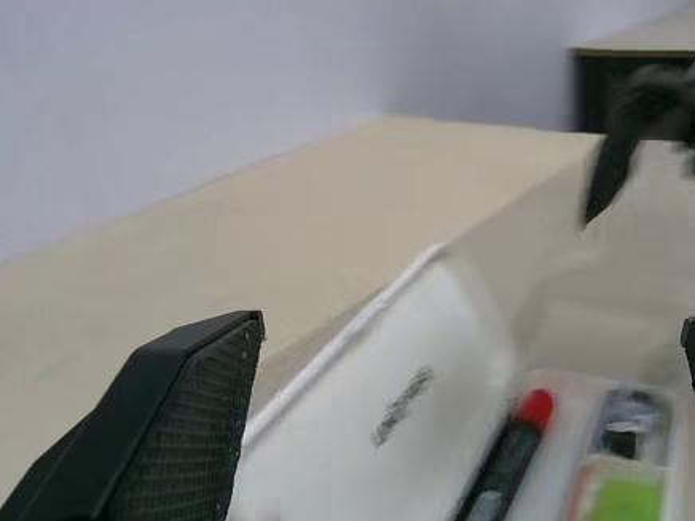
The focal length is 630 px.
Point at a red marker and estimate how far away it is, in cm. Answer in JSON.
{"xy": [499, 483], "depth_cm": 27.4}
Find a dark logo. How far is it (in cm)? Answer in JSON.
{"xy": [399, 408], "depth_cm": 24.8}
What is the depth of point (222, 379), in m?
0.084
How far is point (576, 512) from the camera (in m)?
0.268
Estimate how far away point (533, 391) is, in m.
0.337
